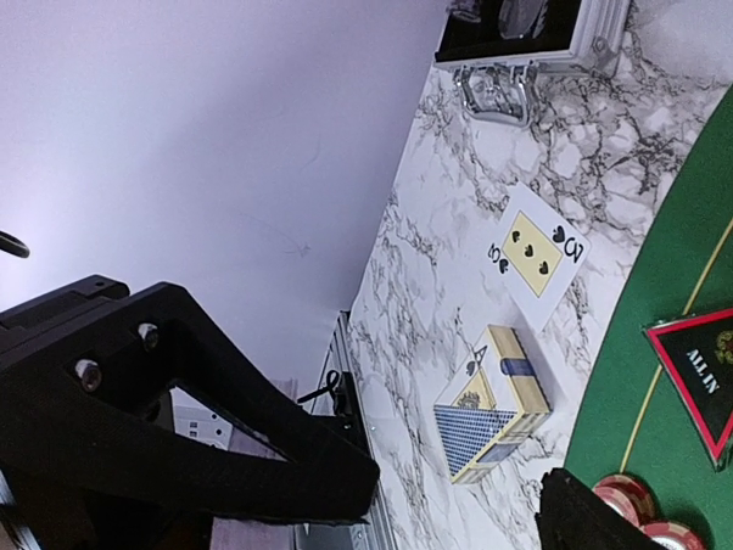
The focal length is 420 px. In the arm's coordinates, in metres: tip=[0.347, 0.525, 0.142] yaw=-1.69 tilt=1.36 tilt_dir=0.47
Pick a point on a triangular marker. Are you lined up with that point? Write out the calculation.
Triangular marker: pixel (718, 365)
Spot straight below the gripper: (667, 465)
Gap right in the image ≈ 0.038 m
Gap up in the image ≈ 0.030 m
Image right, in the arm's axes = (cos(yaw), sin(yaw)) = (cos(-1.69), sin(-1.69)) = (-0.119, -0.993)
Image up, in the arm's axes = (-sin(yaw), cos(yaw)) = (0.993, -0.119)
Move = gap right * image right + gap up * image up = 0.038 * (-0.119, -0.993) + 0.030 * (0.993, -0.119) = (0.025, -0.041) m
Goal = tip + move = (0.347, 0.525) + (0.025, -0.041) = (0.372, 0.484) m
Length of the move = sqrt(0.025^2 + (-0.041)^2) = 0.048 m
Lined up (within 0.02 m)? 0.048 >= 0.02, so no
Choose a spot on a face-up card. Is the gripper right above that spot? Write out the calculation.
Face-up card: pixel (536, 250)
Spot straight below the gripper: (667, 465)
Gap right in the image ≈ -0.056 m
Gap up in the image ≈ 0.137 m
Image right, in the arm's axes = (cos(yaw), sin(yaw)) = (cos(-1.69), sin(-1.69)) = (-0.119, -0.993)
Image up, in the arm's axes = (-sin(yaw), cos(yaw)) = (0.993, -0.119)
Move = gap right * image right + gap up * image up = -0.056 * (-0.119, -0.993) + 0.137 * (0.993, -0.119) = (0.143, 0.039) m
Goal = tip + move = (0.347, 0.525) + (0.143, 0.039) = (0.490, 0.564) m
Length of the move = sqrt(0.143^2 + 0.039^2) = 0.148 m
Lined up (within 0.02 m)? 0.148 >= 0.02, so no
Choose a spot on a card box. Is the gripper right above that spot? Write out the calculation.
Card box: pixel (494, 420)
Spot straight below the gripper: (667, 465)
Gap right in the image ≈ -0.097 m
Gap up in the image ≈ 0.042 m
Image right, in the arm's axes = (cos(yaw), sin(yaw)) = (cos(-1.69), sin(-1.69)) = (-0.119, -0.993)
Image up, in the arm's axes = (-sin(yaw), cos(yaw)) = (0.993, -0.119)
Move = gap right * image right + gap up * image up = -0.097 * (-0.119, -0.993) + 0.042 * (0.993, -0.119) = (0.053, 0.091) m
Goal = tip + move = (0.347, 0.525) + (0.053, 0.091) = (0.400, 0.616) m
Length of the move = sqrt(0.053^2 + 0.091^2) = 0.105 m
Lined up (within 0.02 m)? 0.105 >= 0.02, so no
